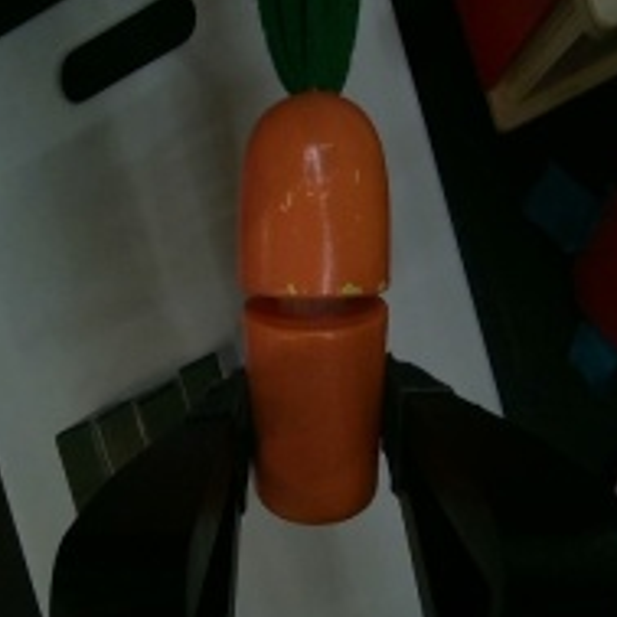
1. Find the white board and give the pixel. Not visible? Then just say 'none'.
(x=66, y=204)
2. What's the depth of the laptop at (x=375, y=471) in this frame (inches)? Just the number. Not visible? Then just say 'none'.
none
